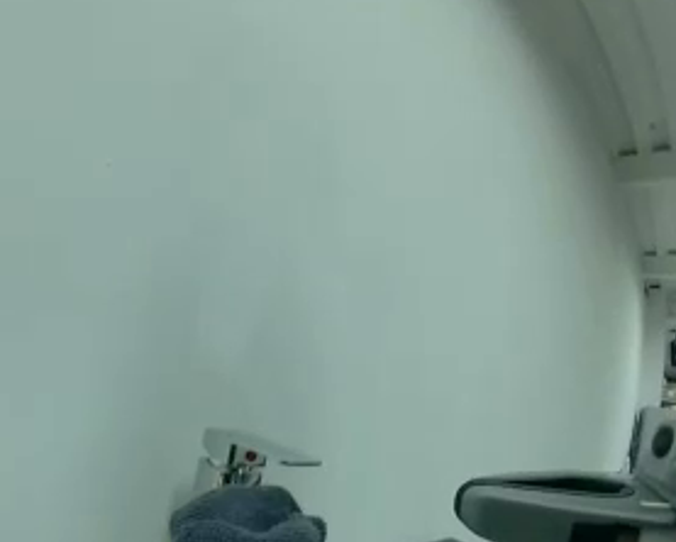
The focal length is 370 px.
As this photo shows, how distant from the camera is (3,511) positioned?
0.153 meters

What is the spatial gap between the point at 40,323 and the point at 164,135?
198mm

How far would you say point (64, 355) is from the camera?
219 mm

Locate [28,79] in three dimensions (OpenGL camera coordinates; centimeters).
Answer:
(-23.0, 17.7, -23.4)

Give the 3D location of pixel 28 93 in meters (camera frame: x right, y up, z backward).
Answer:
(-0.229, 0.163, -0.233)

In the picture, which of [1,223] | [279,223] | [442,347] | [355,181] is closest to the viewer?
[1,223]

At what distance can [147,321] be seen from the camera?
274 millimetres

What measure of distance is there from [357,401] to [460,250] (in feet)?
1.146

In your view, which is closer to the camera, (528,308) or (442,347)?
(442,347)

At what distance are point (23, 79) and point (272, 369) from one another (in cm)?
34.6

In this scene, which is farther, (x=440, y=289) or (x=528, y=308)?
(x=528, y=308)

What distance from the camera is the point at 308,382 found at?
389 millimetres

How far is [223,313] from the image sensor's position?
0.328 meters

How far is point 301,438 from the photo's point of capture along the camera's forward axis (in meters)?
0.371

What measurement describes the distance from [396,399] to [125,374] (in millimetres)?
365

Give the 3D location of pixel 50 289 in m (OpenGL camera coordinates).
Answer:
(-0.208, -0.001, -0.222)

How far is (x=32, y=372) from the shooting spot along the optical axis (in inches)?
7.85

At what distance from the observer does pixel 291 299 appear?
0.389 meters

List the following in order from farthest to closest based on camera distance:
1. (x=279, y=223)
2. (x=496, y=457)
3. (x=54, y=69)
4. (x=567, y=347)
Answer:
(x=567, y=347) → (x=496, y=457) → (x=279, y=223) → (x=54, y=69)

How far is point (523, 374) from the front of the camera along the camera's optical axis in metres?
0.883

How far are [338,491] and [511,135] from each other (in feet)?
3.089

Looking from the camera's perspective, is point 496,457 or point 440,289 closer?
point 440,289

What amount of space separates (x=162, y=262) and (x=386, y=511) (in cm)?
45.1
